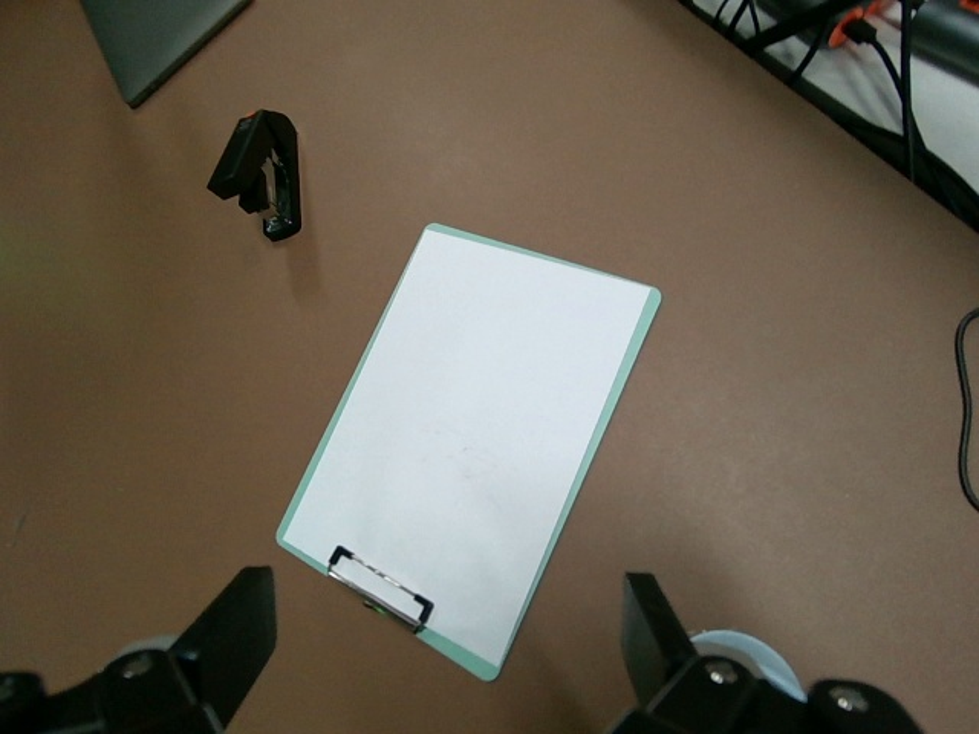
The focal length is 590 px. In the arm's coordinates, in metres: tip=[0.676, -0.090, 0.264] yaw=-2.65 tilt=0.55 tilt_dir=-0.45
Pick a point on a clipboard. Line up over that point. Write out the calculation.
Clipboard: pixel (439, 485)
Spot straight below the gripper: (611, 572)
Offset right in the image ≈ -0.127 m
Offset up in the image ≈ 0.066 m
Image right, in the arm's axes = (cos(yaw), sin(yaw)) = (cos(-2.65), sin(-2.65)) = (-0.882, -0.472)
Image up, in the arm's axes = (-sin(yaw), cos(yaw)) = (0.472, -0.882)
Move = offset right × image right + offset up × image up = -0.127 × (-0.882, -0.472) + 0.066 × (0.472, -0.882) = (0.143, 0.002) m
Goal = tip + move = (0.676, -0.090) + (0.143, 0.002) = (0.819, -0.088) m
Distance to move = √(0.143² + 0.002²) = 0.143 m
Lined up before moving (within 0.02 m)? 0.143 ≥ 0.02, so no
